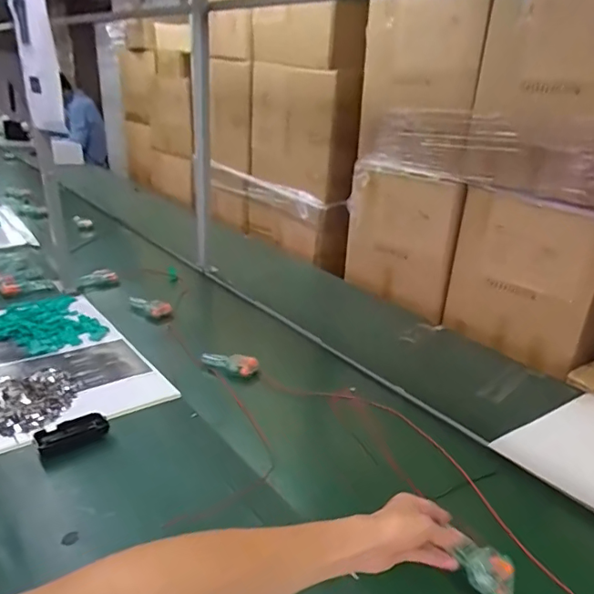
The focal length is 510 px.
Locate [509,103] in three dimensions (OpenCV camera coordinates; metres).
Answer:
(0.578, -0.506, 1.446)

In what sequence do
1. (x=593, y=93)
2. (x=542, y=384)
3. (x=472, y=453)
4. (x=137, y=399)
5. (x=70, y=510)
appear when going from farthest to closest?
(x=593, y=93)
(x=542, y=384)
(x=137, y=399)
(x=472, y=453)
(x=70, y=510)

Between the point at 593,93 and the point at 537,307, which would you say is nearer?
the point at 593,93

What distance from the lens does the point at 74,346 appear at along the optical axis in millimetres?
1165

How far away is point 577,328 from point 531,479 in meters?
0.680

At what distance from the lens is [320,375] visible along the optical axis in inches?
45.54

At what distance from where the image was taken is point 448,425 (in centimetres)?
95.2

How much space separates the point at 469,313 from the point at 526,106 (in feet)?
1.914

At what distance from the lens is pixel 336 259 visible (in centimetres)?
208.9

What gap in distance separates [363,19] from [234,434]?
133.9 centimetres

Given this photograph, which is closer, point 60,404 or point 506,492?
point 506,492

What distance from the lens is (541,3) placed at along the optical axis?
1319 mm

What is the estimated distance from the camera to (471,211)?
5.089ft

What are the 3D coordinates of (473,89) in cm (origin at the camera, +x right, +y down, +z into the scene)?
(51.6, -58.2, 156.7)

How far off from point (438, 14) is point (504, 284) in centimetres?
73.6

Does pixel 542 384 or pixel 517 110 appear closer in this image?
pixel 542 384

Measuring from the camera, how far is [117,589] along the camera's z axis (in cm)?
34.1

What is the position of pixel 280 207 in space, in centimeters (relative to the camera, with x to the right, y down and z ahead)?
(-6.1, -35.5, 225.3)

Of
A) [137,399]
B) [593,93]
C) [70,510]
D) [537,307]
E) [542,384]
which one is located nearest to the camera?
[70,510]

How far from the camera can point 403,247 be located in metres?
1.717

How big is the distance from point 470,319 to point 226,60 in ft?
5.329

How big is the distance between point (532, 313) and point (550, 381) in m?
0.328

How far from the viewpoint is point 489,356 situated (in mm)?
1257
